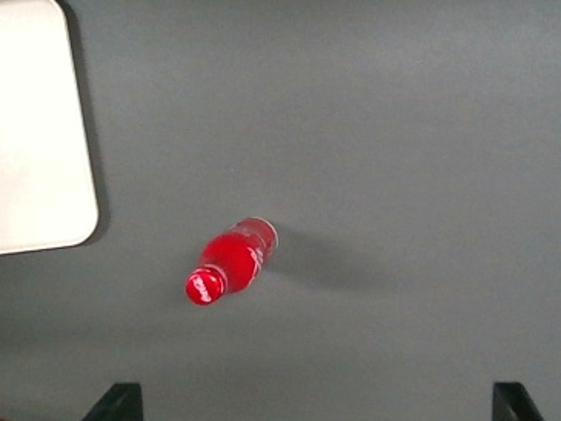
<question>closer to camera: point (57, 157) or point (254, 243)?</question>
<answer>Point (254, 243)</answer>
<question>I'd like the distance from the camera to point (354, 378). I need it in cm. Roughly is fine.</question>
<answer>64 cm</answer>
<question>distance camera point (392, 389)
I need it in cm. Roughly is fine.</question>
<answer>63 cm</answer>
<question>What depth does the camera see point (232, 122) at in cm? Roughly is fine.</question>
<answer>61 cm</answer>
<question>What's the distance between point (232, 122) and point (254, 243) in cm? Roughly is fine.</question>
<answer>14 cm</answer>
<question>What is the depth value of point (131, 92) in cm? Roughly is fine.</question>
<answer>63 cm</answer>
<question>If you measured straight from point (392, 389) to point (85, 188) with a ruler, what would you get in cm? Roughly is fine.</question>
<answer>38 cm</answer>
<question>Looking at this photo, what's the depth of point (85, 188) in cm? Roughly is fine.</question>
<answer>65 cm</answer>
